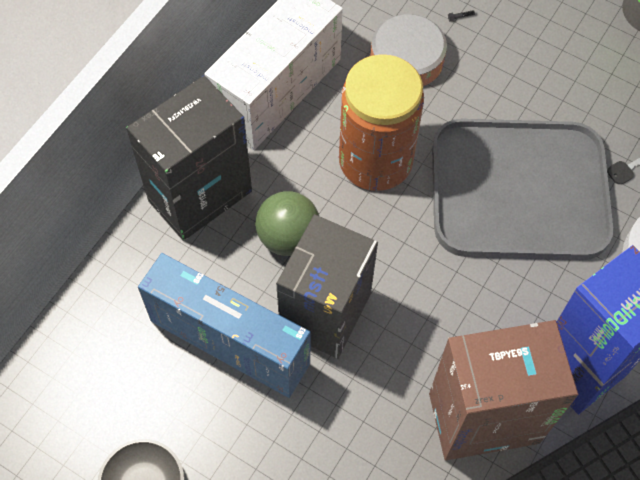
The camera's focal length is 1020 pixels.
**Question:** Report the depth value at the box at (x=192, y=157).
**Answer:** 963 mm.

**Question:** How far away from the viewer does the can at (x=412, y=43) sit?
**Answer:** 1154 mm.

**Question:** Depth to the jar at (x=380, y=121), please.
**Answer:** 987 mm.

**Question:** Does the surface at (x=176, y=85) appear closer to the camera than the surface at (x=23, y=48) in this picture? Write 1 for yes and 0 for no.
**Answer:** 1

**Question:** What's the z-distance of the tray at (x=521, y=189) from the camera?
**Answer:** 1110 mm.

